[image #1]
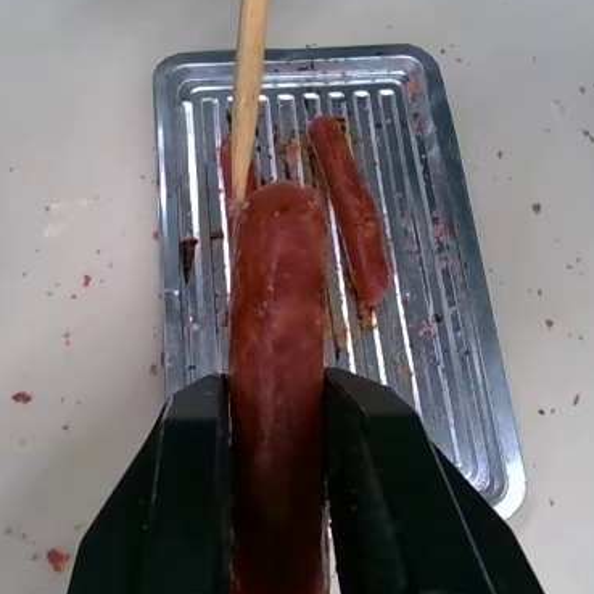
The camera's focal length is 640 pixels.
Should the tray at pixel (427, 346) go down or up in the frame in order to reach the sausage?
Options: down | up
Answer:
up
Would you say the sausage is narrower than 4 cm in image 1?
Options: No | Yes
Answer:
Yes
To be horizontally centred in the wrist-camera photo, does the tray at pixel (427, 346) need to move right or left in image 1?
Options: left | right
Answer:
left
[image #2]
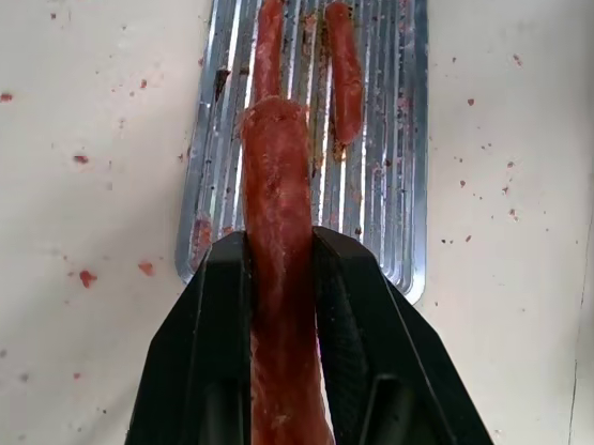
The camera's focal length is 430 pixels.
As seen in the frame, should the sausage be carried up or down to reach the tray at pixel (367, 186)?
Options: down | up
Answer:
down
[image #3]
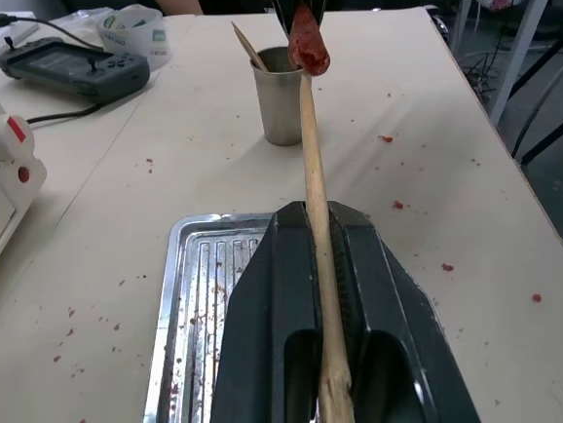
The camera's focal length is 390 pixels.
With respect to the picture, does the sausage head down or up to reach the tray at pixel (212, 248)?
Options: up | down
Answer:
down
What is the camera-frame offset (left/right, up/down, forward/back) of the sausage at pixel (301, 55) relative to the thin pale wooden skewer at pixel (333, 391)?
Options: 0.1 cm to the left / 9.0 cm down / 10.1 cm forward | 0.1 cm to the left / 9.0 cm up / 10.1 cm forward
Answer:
0.1 cm to the left / 9.0 cm up / 10.1 cm forward
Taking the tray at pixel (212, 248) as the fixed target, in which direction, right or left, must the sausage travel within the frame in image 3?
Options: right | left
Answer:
left
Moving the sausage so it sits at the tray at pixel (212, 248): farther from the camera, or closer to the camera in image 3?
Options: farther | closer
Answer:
farther
